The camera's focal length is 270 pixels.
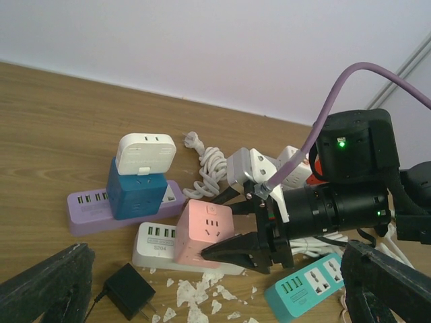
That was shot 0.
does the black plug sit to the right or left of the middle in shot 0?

Left

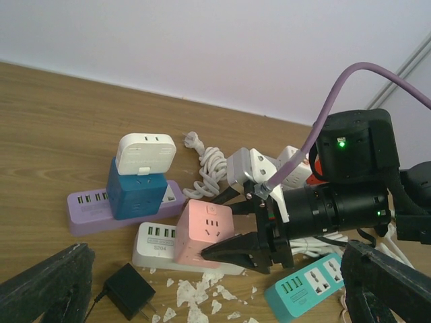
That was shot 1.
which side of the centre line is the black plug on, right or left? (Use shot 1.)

Left

